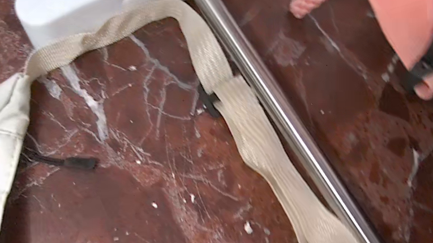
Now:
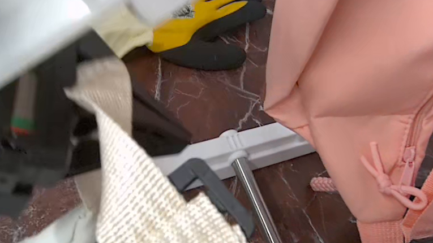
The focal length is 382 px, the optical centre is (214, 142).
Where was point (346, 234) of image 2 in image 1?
[362, 29]
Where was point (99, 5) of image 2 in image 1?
moved
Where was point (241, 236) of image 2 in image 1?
moved
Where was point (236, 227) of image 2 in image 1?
moved
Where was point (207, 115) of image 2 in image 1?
out of view
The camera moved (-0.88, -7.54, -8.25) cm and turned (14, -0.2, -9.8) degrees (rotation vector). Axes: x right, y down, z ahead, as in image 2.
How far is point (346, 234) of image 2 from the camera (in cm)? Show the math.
Same point in image 1: (362, 29)
Lens distortion: small, but non-square pixels can throw off triangulation
Estimated depth ~ 40.5 cm
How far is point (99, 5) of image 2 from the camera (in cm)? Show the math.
Same point in image 1: it moved, so can't triangulate
Estimated depth ~ 10.2 cm
